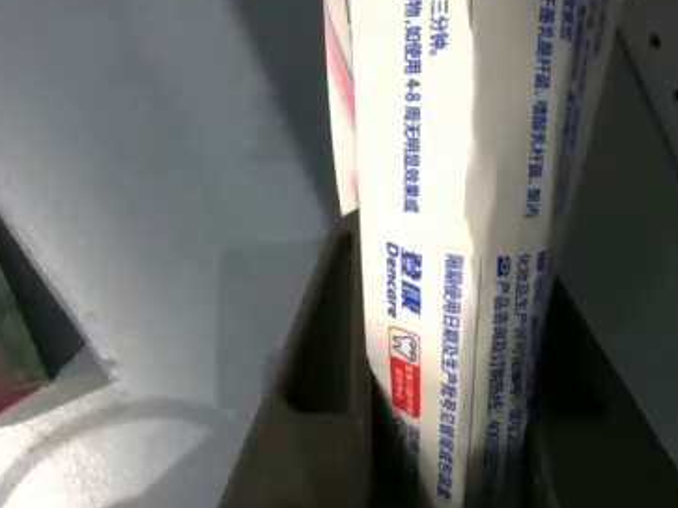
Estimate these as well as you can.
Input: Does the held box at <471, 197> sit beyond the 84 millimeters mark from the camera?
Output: nope
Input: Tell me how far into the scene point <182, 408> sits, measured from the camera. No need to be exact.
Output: roughly 202 millimeters
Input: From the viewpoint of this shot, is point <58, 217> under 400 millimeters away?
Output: yep
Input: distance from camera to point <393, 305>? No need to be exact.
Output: roughly 76 millimeters
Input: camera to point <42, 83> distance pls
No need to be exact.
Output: roughly 211 millimeters
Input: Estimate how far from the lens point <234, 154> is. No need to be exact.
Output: roughly 225 millimeters
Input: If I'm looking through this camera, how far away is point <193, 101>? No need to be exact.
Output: roughly 225 millimeters
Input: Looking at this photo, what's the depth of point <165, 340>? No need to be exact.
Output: roughly 204 millimeters
